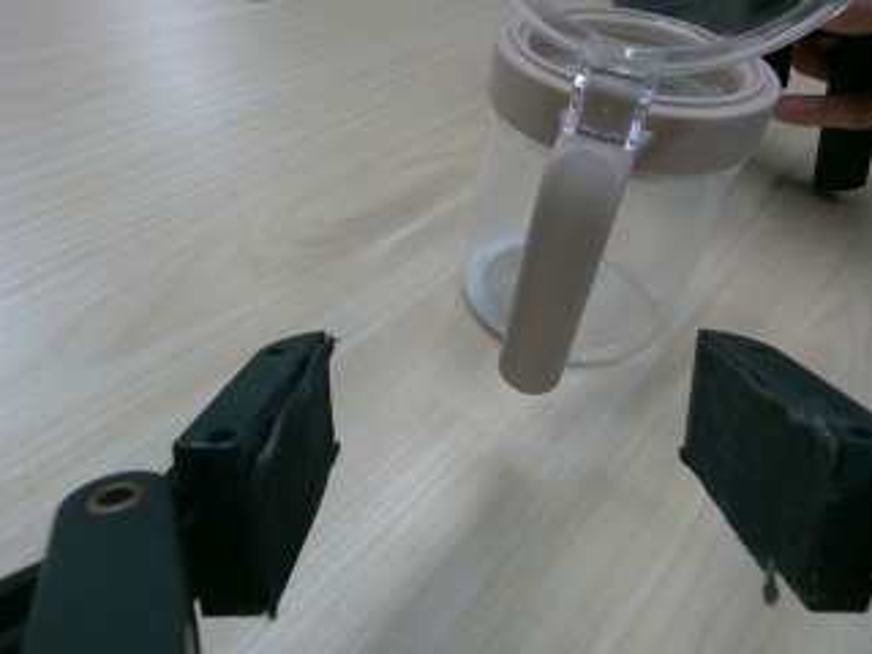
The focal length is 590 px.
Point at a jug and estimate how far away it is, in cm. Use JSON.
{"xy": [636, 91], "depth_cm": 12.4}
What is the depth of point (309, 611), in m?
0.137
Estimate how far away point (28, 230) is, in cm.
22.1
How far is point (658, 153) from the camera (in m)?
0.142
